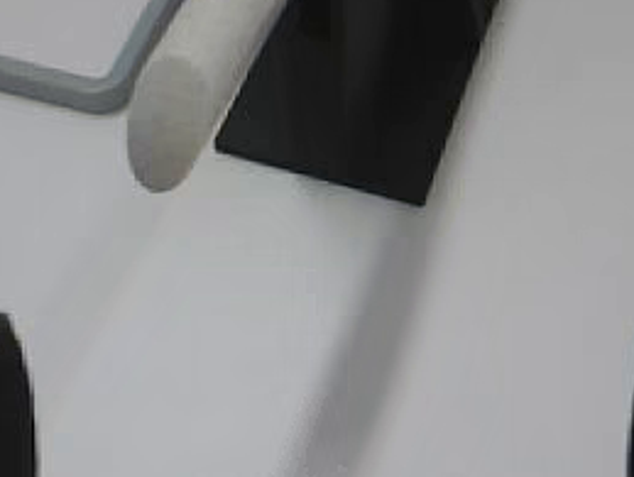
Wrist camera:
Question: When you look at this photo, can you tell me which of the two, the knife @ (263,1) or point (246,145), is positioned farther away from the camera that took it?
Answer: Point (246,145)

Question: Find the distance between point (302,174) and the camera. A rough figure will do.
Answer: Roughly 0.42 meters

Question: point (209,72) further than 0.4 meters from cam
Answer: No

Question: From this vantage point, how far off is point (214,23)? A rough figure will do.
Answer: Roughly 0.26 meters

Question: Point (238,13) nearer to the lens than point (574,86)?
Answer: Yes

